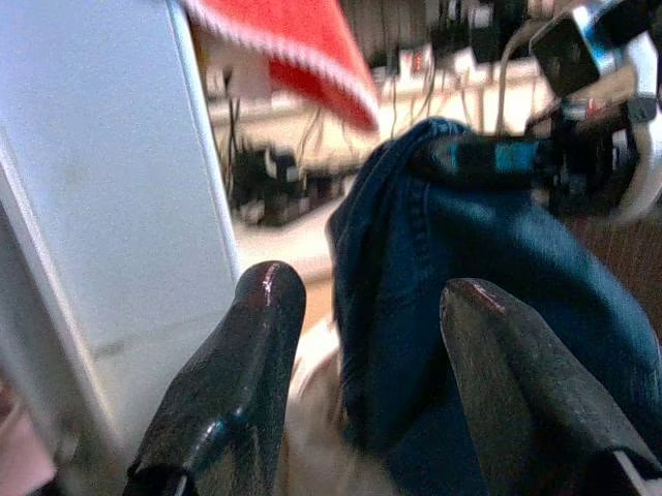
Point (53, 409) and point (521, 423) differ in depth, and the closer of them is point (521, 423).
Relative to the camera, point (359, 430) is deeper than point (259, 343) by 217 mm.
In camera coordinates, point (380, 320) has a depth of 231 mm.
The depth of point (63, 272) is 263 mm.
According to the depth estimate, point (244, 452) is 60 mm from the camera.
